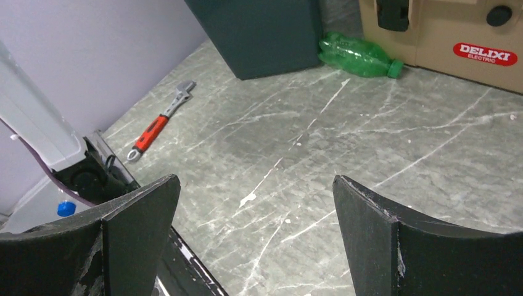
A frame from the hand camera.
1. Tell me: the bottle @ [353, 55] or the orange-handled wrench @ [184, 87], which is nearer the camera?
The bottle is in front.
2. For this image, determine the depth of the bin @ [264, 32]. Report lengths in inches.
The camera is 20.4 inches from the bin @ [264, 32].
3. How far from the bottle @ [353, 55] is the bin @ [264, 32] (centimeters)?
Close to 17.6 centimeters.
